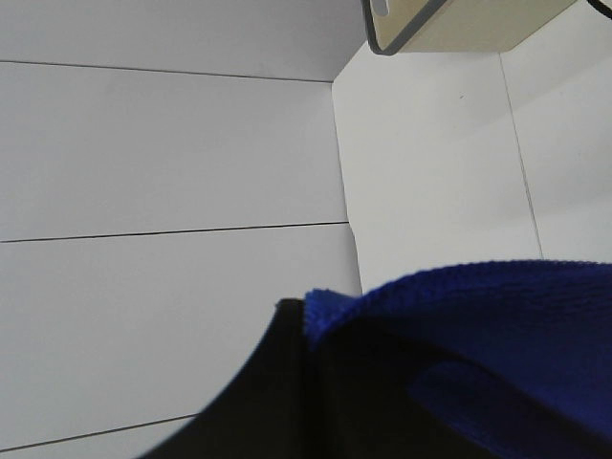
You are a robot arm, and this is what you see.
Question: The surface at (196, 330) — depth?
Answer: 39.7 inches

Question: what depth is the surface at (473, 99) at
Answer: 30.7 inches

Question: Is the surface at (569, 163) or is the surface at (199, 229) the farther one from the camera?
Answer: The surface at (199, 229)

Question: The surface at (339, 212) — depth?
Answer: 46.5 inches

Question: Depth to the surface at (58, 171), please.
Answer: 38.9 inches

